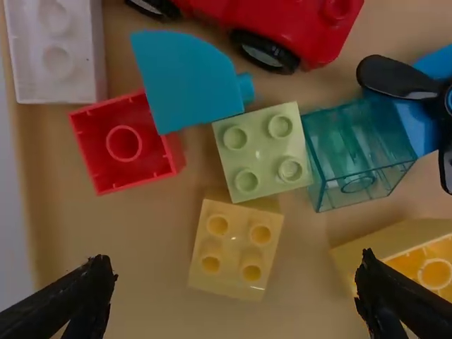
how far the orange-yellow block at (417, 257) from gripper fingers 2.8 inches
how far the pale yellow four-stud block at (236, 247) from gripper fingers 0.6 inches
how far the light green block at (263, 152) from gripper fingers 1.7 inches
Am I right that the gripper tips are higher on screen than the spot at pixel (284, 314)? yes
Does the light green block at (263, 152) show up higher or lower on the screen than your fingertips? higher
